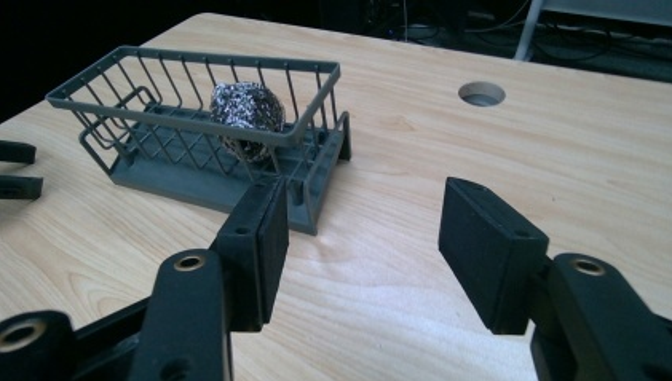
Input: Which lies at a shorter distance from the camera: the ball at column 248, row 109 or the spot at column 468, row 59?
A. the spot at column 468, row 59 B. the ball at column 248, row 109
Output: B.
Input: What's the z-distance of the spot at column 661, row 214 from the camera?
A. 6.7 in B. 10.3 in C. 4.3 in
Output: B.
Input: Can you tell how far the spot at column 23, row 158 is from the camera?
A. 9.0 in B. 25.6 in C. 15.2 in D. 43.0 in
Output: C.
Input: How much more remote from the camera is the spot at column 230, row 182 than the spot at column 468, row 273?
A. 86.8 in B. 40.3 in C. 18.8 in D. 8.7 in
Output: D.
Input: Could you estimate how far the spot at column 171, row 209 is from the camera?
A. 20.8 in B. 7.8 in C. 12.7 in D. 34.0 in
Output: C.
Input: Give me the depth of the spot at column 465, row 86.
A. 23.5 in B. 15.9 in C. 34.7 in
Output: B.
